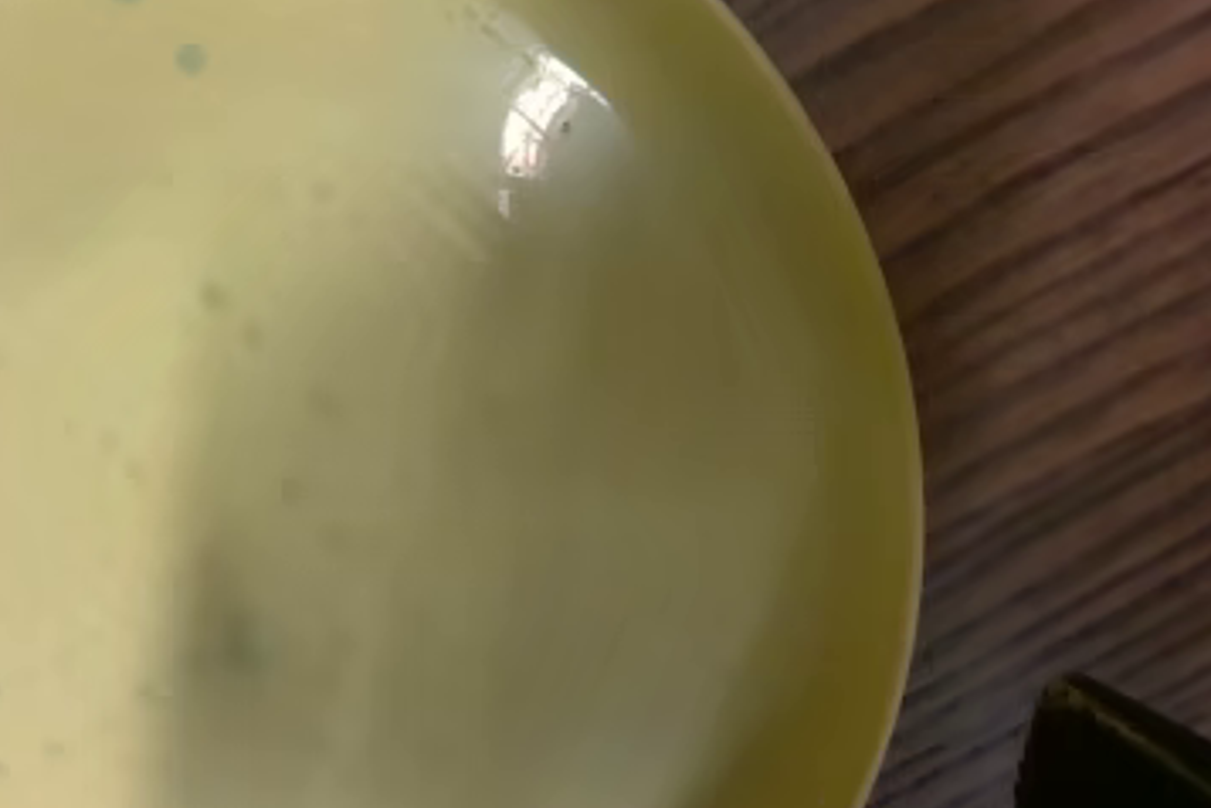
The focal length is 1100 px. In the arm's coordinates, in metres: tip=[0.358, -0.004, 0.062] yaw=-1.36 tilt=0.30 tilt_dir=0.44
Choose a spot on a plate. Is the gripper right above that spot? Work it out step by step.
Plate: at (201, 331)
Spot straight below the gripper: (521, 508)
Error right in the picture ≈ -0.047 m
Error up in the picture ≈ 0.025 m
Picture right, in the arm's axes = (cos(yaw), sin(yaw)) = (cos(-1.36), sin(-1.36)) = (0.209, -0.978)
Picture up, in the arm's axes = (-sin(yaw), cos(yaw)) = (0.978, 0.209)
Move = error right × picture right + error up × picture up = -0.047 × (0.209, -0.978) + 0.025 × (0.978, 0.209) = (0.015, 0.051) m
New position = tip + move = (0.358, -0.004) + (0.015, 0.051) = (0.373, 0.047) m
Distance to move = √(0.015² + 0.051²) = 0.053 m
Lined up (within 0.02 m)? 0.053 ≥ 0.02, so no
